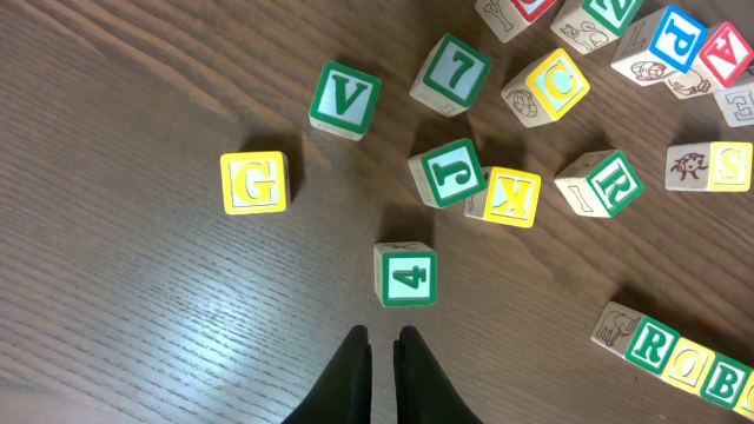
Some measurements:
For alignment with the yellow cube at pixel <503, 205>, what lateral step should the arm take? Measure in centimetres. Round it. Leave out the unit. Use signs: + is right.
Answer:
7
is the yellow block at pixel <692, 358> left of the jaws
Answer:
no
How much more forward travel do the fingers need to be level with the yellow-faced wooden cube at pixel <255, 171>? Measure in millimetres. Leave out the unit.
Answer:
108
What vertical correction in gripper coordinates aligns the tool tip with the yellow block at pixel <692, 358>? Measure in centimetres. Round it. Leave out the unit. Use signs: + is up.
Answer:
-12
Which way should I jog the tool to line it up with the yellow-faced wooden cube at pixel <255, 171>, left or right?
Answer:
left
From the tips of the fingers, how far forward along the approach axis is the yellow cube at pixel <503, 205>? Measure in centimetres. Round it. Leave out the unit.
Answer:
12
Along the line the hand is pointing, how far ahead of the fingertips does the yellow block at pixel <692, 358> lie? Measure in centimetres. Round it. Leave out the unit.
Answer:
10
